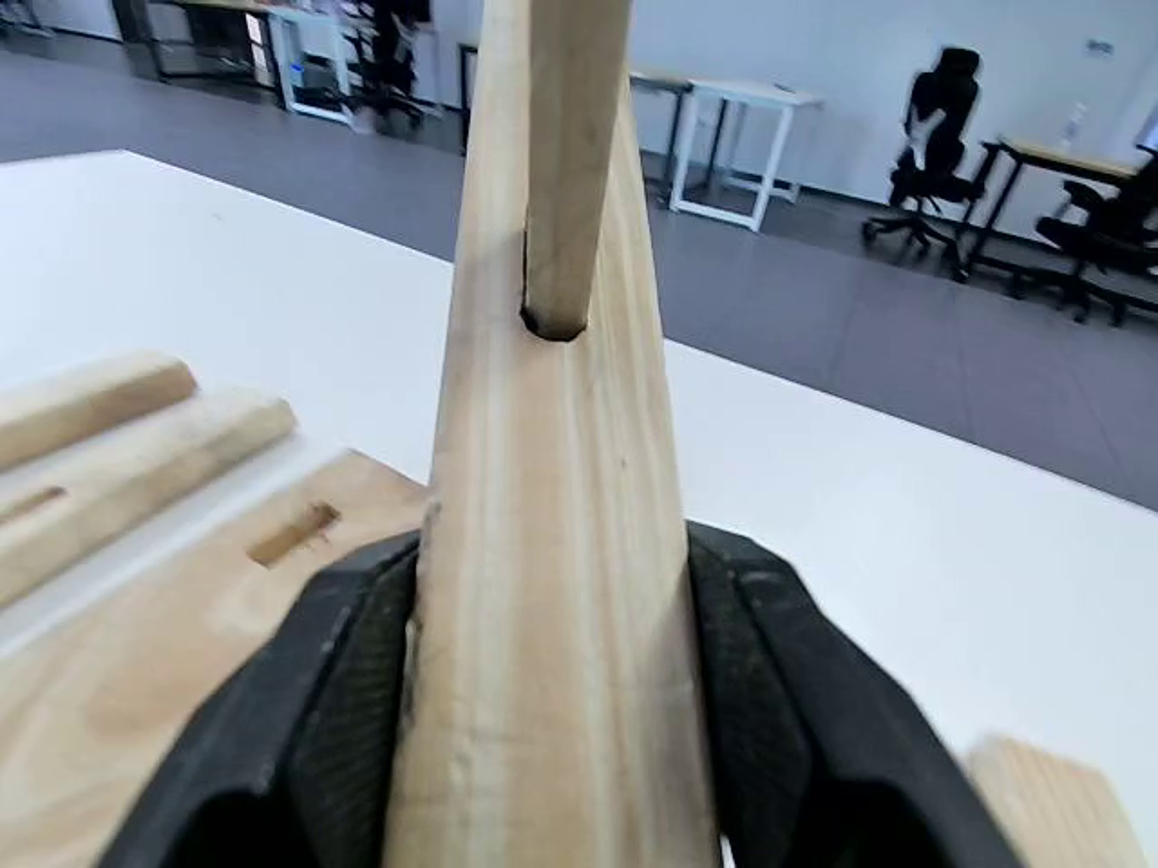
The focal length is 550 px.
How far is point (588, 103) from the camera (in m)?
0.067
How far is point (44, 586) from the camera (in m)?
0.202
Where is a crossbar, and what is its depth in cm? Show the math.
Position in the image: (570, 145)
Endpoints: (529, 169), (609, 171)
Apparent size = sqrt((609 - 529)**2 + (171 - 169)**2) = 80 px
Real size ~ 1.1 cm
Depth = focal length * real size / apparent size = 550 * 1.1 / 80 = 7.6 cm
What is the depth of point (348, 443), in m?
0.283
